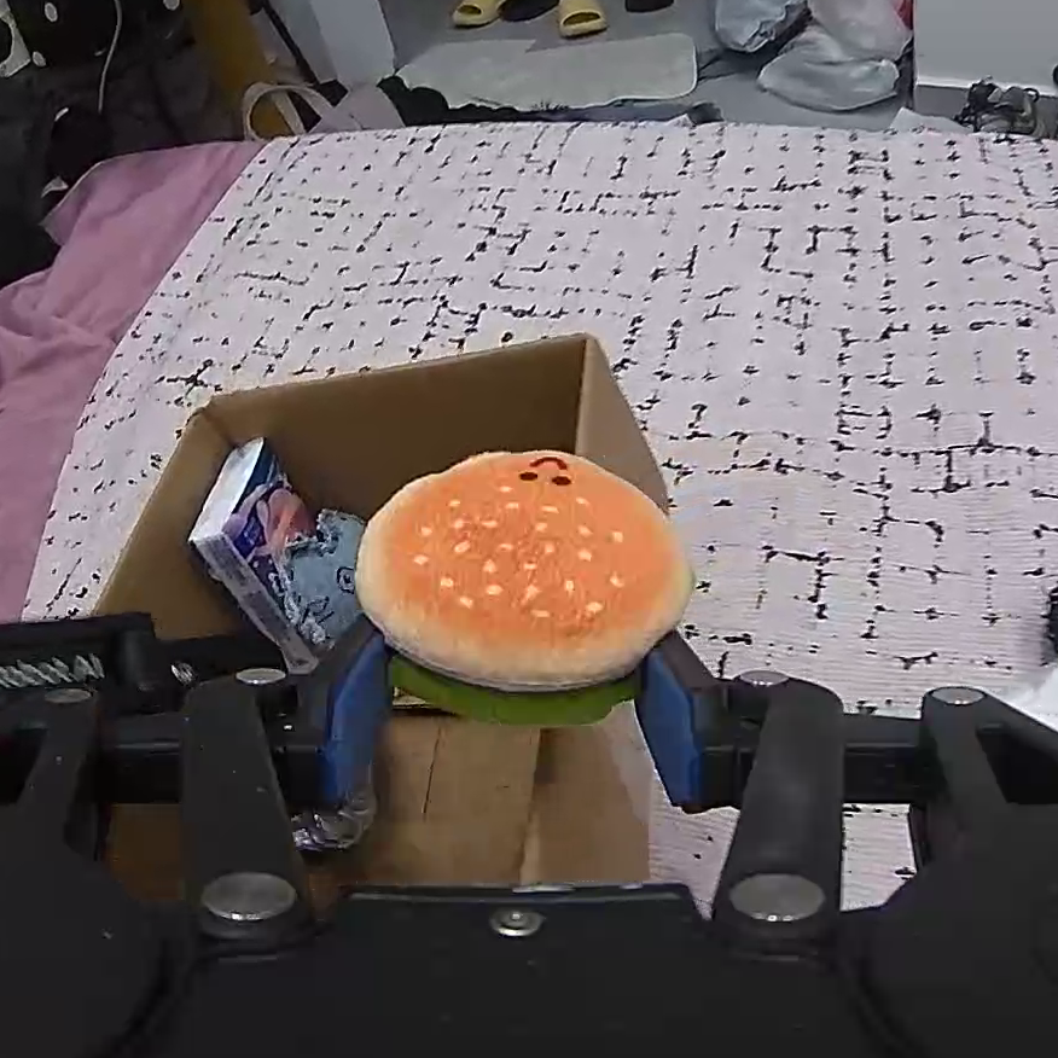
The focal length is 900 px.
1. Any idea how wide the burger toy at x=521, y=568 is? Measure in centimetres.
5
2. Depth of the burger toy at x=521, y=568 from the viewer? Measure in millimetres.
119
